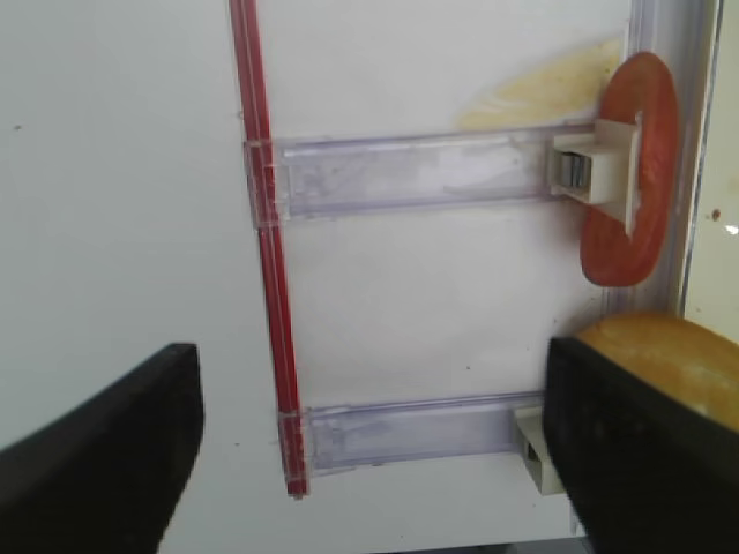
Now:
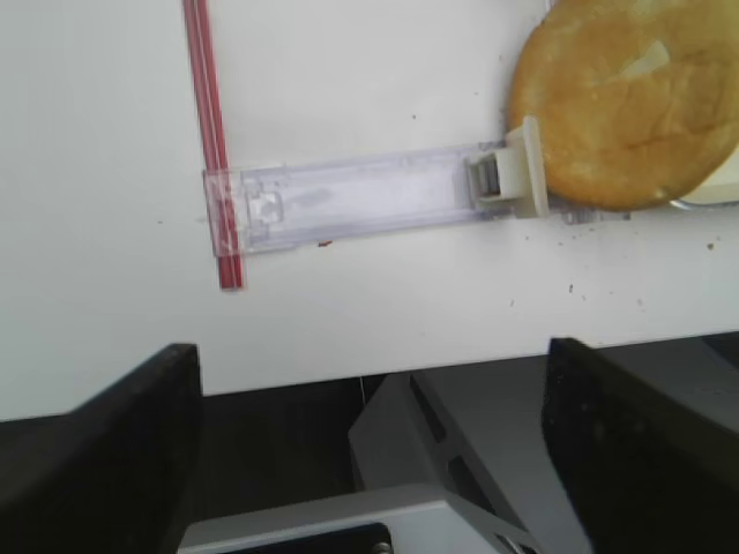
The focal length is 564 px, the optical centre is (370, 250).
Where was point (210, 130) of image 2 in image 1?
[283, 377]
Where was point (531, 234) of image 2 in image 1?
hidden
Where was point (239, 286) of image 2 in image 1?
[304, 492]
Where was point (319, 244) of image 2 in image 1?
[374, 464]
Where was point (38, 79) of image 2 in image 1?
[126, 334]
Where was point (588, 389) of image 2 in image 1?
on the gripper
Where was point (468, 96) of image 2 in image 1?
[519, 353]
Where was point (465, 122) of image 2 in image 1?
[514, 374]
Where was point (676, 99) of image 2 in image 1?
hidden
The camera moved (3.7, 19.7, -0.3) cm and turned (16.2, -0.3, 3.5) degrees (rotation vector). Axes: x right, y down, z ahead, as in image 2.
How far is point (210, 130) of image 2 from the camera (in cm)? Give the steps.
Match in image 1: (283, 377)
Lens distortion: small
Corrected for the turn = (283, 377) rotated by (-16.2, 0.3, -3.5) degrees = (290, 567)
Shift in y = 567 − 130 = 437 px
Pixels from centre = 567 − 250 = 317 px
Depth = (focal length × move down − pixels from centre × move ahead) / shift = (564 × 19.7 − 317 × (-0.3)) / 437 = (11110.8 − (-95.1)) / 437 = 11205.9 / 437 = 25.6 cm
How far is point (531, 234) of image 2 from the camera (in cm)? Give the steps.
Match in image 1: hidden, so can't triangulate
Depth ≈ 26.9 cm
